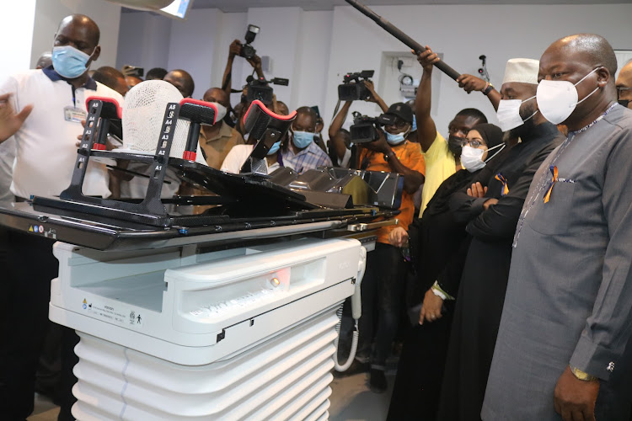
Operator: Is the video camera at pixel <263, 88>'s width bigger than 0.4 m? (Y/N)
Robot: N
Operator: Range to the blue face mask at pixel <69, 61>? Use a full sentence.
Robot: In camera coordinates, the blue face mask at pixel <69, 61> has a depth of 2.46 m.
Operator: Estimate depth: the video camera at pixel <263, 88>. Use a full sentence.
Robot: Seen from the camera, the video camera at pixel <263, 88> lies at a depth of 3.72 m.
